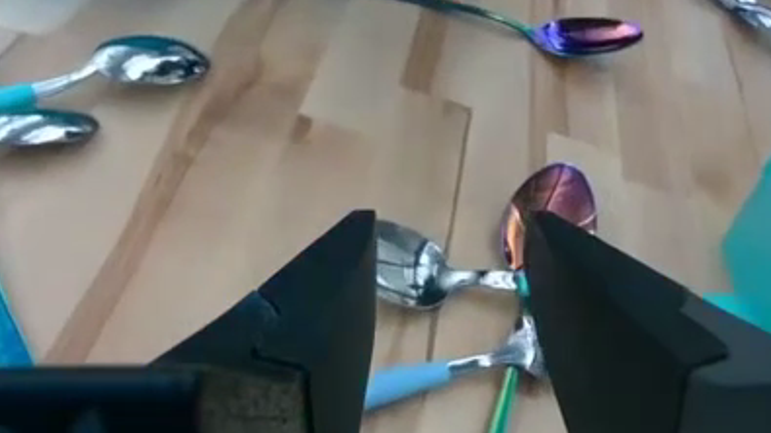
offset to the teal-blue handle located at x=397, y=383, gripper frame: left 1.0 cm / down 10.8 cm / forward 8.4 cm
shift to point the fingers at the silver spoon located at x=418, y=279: left 0.2 cm / down 8.8 cm
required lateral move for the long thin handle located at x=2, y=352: left
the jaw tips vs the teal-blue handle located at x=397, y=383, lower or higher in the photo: higher
